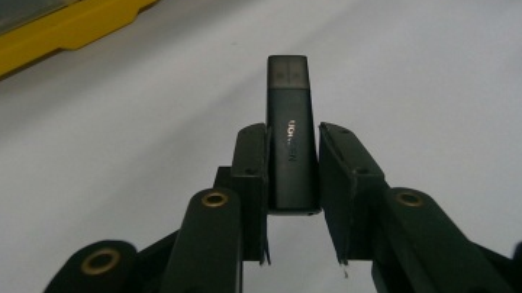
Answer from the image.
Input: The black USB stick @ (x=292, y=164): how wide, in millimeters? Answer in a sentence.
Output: The black USB stick @ (x=292, y=164) is approximately 13 millimeters in width.
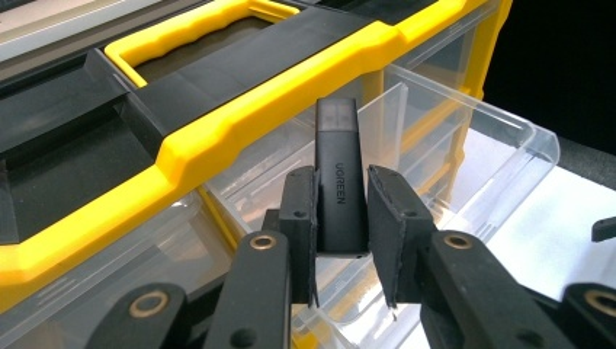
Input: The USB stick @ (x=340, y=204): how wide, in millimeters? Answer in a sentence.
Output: The USB stick @ (x=340, y=204) is approximately 13 millimeters in width.
